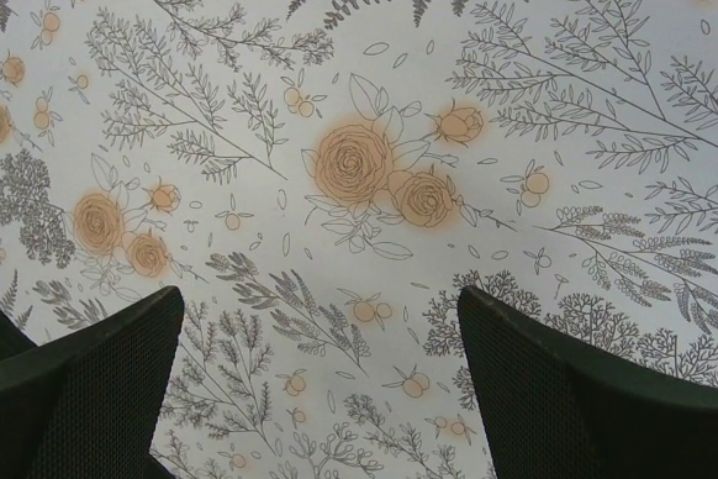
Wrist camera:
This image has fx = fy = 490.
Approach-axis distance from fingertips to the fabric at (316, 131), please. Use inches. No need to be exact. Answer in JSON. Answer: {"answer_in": 5}
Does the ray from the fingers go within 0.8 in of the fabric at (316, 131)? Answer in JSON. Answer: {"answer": false}
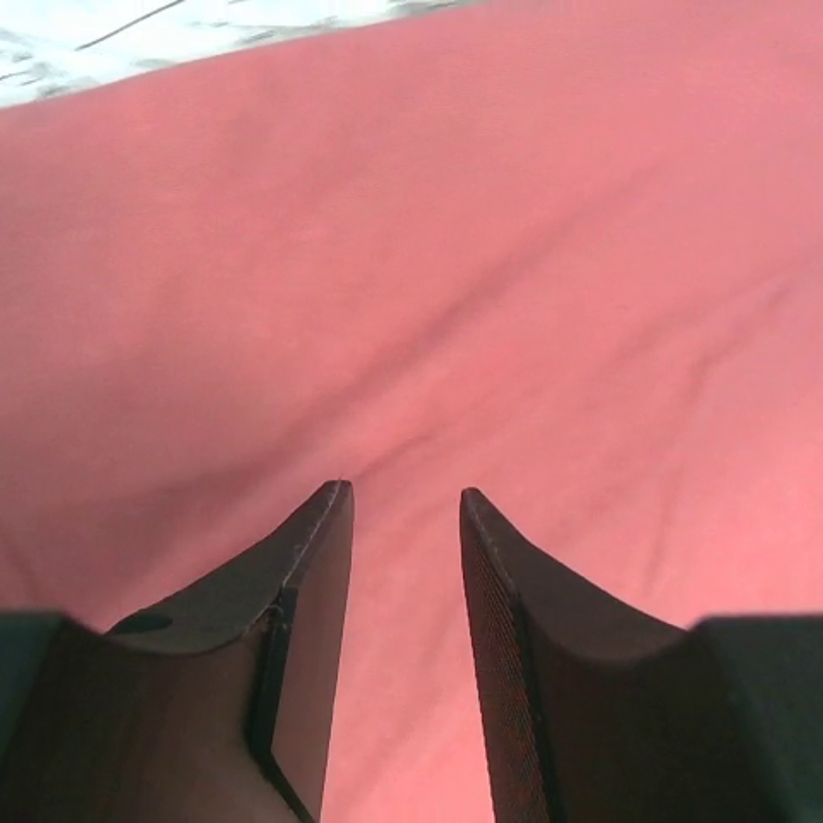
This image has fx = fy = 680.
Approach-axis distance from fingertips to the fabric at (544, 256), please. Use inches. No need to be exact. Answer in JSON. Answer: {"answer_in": 4}
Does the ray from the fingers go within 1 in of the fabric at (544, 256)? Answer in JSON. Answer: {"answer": false}
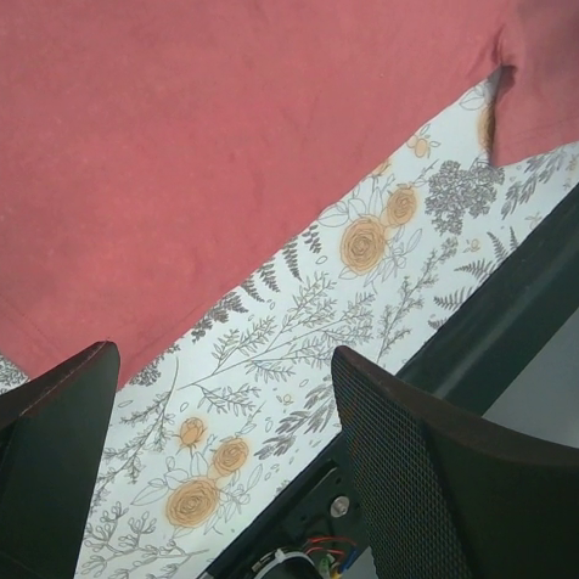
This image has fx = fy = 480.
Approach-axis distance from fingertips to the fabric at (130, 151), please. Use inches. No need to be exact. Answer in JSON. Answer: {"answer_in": 5}
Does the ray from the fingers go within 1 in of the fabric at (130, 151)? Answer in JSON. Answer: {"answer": false}
